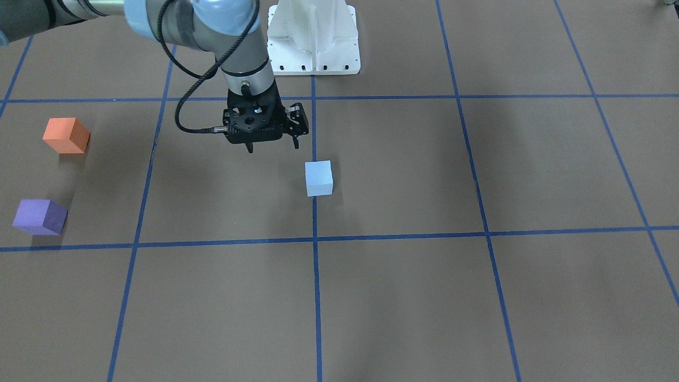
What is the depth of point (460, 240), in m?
0.849
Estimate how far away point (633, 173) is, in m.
0.954
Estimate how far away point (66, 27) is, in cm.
106.1
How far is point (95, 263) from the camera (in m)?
0.786
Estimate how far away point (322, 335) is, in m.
0.750
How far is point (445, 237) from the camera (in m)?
0.850
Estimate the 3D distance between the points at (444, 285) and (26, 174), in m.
1.002
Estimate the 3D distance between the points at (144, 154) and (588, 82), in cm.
123.8
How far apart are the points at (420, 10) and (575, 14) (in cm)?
51.5
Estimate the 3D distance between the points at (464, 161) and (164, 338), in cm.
79.6
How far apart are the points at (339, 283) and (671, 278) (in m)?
0.761
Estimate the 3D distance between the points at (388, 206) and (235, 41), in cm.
52.2
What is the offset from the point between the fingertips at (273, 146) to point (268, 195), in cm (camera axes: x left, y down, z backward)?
3.9, 9.9, -14.1
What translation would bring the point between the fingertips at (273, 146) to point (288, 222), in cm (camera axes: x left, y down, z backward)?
-1.4, 16.1, -11.4
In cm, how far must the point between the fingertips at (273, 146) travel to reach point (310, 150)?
20.0
